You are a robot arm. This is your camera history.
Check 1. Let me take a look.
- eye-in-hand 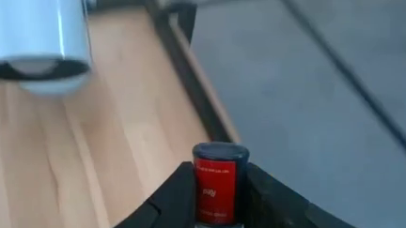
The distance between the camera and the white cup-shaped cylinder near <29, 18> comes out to 27.8 centimetres.
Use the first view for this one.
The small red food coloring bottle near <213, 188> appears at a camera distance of 9.0 centimetres.
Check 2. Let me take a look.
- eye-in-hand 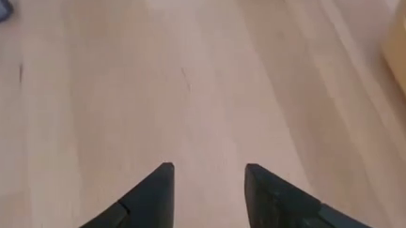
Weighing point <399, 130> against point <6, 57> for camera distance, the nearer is point <399, 130>.
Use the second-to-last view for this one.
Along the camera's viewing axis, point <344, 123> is 160.9 centimetres out.
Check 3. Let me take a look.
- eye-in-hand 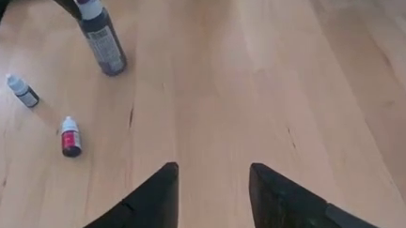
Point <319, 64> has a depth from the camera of 35.9 centimetres.
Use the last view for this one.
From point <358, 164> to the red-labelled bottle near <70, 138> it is 28.5 centimetres.
